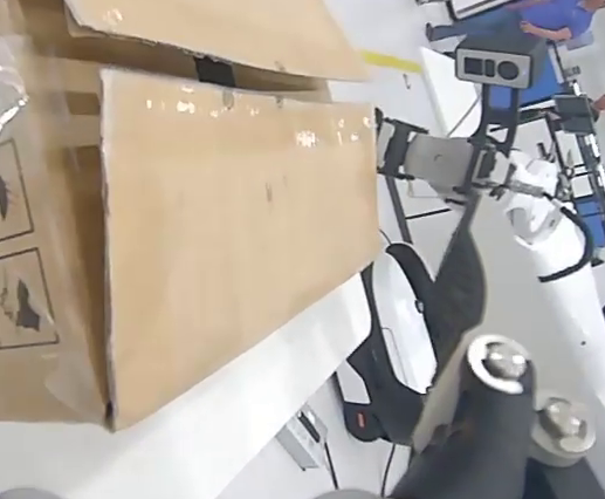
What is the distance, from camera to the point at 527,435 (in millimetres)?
84

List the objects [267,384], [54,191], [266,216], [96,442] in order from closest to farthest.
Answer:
[54,191] < [266,216] < [96,442] < [267,384]

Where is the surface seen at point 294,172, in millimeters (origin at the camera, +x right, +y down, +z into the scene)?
(-4, -43, 315)

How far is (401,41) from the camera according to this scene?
4505 mm

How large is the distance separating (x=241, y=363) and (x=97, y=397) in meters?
0.390

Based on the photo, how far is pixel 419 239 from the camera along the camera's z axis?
340.9 cm

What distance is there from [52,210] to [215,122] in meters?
0.086

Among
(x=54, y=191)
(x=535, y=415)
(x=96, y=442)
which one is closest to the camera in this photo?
(x=535, y=415)

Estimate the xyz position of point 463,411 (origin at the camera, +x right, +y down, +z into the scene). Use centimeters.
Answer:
(2.2, 2.2, 8.6)

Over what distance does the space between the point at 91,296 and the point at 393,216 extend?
3.142m

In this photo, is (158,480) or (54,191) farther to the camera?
(158,480)

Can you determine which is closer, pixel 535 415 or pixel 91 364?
pixel 535 415

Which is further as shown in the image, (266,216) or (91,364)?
(266,216)

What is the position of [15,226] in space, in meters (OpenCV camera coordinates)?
(-0.097, -0.007, 0.179)

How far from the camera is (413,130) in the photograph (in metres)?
0.508

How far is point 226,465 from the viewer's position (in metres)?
0.512

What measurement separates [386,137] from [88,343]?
0.378m

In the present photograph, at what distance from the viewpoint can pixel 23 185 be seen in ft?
0.574

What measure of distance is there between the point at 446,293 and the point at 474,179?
1.256 ft

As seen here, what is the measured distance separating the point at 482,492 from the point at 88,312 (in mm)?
140

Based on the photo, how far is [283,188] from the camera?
0.983ft

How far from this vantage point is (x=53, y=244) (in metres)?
0.174

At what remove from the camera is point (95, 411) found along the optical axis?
183 millimetres
